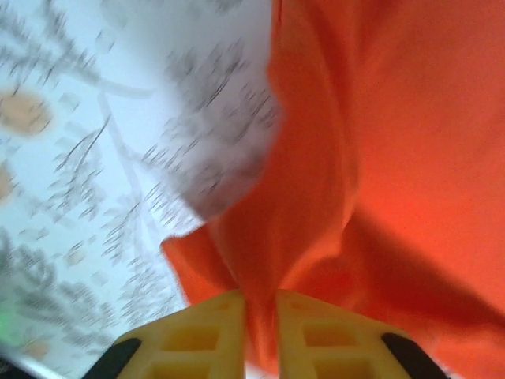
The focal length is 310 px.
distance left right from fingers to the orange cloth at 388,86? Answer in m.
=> 0.061 m to the right
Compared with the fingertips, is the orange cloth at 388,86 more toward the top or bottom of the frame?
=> top
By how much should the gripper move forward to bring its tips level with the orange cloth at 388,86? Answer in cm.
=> 8.2 cm
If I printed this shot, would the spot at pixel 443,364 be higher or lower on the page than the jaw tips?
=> lower
